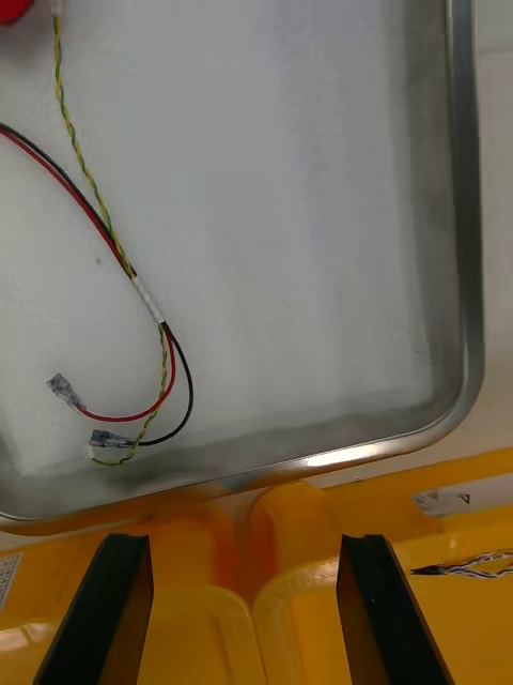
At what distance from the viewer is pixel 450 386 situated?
208 mm

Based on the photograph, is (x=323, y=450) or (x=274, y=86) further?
(x=323, y=450)

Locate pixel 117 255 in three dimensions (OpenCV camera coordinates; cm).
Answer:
(-6.0, -4.0, 19.3)

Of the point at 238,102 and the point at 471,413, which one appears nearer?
the point at 238,102

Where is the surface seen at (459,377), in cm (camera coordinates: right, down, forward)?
(10.2, 1.7, 20.3)

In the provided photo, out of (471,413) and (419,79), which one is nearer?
(419,79)

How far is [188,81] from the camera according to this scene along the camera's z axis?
175 mm

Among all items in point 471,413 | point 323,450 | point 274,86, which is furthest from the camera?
point 471,413

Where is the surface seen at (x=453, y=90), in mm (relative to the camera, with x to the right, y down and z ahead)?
(82, -99, 165)

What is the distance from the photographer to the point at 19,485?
0.698ft

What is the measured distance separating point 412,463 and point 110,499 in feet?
0.558

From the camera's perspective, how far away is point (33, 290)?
19.4 cm

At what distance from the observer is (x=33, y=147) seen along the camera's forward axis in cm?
17.6

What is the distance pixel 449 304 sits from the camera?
0.197 meters

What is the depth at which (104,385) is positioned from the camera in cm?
21.0

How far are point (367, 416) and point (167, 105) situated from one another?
0.580 feet

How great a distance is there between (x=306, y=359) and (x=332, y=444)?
0.045 metres

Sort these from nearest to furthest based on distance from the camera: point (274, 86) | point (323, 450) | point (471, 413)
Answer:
point (274, 86) < point (323, 450) < point (471, 413)

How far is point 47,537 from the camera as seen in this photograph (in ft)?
0.791

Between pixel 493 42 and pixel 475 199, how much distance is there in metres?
0.075

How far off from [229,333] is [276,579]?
11.3 centimetres

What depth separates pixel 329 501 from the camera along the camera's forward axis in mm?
234

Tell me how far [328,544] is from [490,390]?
0.128m
